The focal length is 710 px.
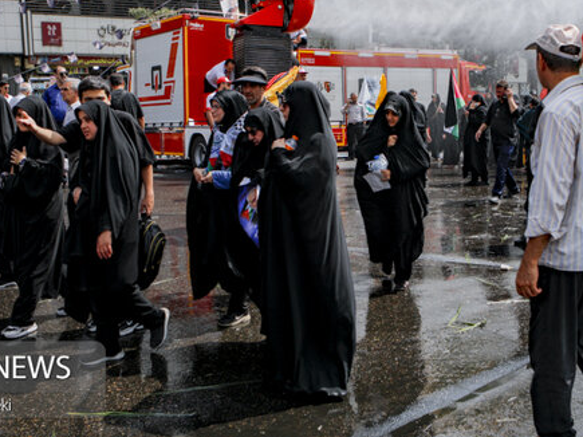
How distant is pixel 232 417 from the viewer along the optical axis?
3786mm

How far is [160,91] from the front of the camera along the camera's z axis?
17.3 m

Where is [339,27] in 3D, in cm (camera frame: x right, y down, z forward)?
(142, -563, 2082)

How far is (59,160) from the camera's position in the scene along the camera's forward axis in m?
5.23

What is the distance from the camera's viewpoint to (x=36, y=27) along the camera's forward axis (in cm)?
2719

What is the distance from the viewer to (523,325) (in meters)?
5.19

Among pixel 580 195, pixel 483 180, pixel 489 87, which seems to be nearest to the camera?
pixel 580 195

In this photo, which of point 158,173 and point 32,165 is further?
point 158,173

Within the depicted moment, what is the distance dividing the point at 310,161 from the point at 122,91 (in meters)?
3.16

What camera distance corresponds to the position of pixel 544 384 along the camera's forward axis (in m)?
3.06

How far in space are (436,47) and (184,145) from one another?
15783 millimetres

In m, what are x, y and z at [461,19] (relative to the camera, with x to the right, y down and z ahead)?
(5.73, -6.71, 23.49)

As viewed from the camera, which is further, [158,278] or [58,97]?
[58,97]

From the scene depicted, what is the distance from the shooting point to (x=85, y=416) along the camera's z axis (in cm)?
387

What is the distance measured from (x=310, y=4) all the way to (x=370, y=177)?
4535 mm

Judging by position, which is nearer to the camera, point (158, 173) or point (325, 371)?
point (325, 371)

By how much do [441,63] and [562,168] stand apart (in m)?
19.7

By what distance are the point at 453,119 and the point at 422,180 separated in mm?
9774

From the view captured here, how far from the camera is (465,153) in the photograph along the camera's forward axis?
15260 millimetres

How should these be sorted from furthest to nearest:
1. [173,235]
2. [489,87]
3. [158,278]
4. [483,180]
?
[489,87]
[483,180]
[173,235]
[158,278]

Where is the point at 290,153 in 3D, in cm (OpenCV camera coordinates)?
(-1, -37, 409)

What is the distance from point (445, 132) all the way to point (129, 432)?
17.6 metres

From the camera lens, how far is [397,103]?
21.1 feet
